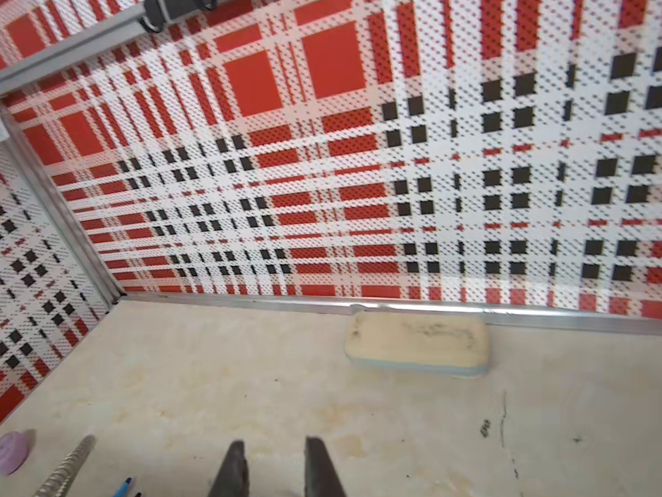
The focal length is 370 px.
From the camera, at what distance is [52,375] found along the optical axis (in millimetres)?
631

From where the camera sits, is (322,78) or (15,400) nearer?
(322,78)

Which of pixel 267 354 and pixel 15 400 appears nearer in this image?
pixel 267 354

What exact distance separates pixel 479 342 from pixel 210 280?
513 mm

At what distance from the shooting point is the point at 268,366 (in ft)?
1.82

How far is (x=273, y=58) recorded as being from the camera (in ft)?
1.56

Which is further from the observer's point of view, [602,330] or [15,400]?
[15,400]

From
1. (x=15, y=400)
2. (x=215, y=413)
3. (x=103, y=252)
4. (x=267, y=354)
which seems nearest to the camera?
(x=215, y=413)

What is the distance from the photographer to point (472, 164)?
500 mm

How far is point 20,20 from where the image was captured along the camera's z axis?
1.714ft

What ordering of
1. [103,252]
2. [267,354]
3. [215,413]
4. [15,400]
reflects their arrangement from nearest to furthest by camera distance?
[215,413] → [267,354] → [15,400] → [103,252]

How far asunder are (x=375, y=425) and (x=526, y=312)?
273mm

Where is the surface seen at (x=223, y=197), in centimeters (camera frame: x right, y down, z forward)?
(-18.8, -8.2, 62.4)

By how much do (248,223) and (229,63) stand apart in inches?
9.71

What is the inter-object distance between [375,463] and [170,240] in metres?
0.53

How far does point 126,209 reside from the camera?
0.69 m

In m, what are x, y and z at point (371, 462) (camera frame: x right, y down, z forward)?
(0.041, 0.218, 0.417)

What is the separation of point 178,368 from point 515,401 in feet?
1.57

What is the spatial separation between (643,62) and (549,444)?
1.159ft

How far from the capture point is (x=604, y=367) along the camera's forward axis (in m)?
0.46

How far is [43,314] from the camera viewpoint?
2.305ft

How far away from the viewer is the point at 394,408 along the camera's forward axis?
0.47m

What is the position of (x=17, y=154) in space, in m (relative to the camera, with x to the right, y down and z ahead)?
(-0.602, -0.168, 0.637)
